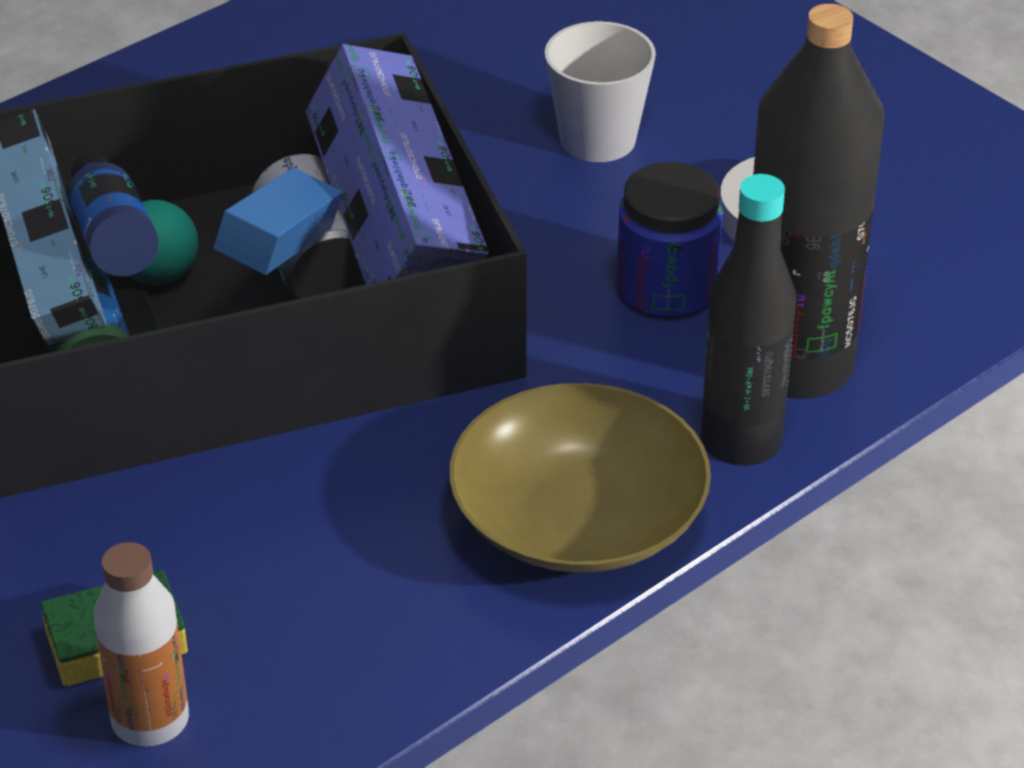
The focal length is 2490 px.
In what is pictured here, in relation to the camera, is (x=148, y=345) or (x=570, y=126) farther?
(x=570, y=126)

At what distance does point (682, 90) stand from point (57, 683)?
2.666 ft

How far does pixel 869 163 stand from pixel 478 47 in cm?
56.7

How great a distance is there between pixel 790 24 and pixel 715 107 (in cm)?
14.7

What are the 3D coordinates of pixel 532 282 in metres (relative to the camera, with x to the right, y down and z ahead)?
(0.016, -0.080, 1.967)

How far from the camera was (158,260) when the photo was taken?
6.293 ft

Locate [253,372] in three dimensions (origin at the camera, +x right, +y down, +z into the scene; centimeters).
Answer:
(-18.6, -0.8, 179.0)

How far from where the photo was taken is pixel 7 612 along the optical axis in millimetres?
1705

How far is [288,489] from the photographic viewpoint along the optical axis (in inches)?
70.64

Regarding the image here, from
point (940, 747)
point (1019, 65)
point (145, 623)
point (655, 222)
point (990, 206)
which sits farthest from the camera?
point (1019, 65)

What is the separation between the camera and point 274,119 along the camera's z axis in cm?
202.2

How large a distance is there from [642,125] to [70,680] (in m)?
0.747

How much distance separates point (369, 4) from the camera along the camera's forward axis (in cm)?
226.0

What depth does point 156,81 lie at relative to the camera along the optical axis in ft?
6.443

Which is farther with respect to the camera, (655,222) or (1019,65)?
(1019,65)

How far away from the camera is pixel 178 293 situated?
1.953m

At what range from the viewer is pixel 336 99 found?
1930 mm
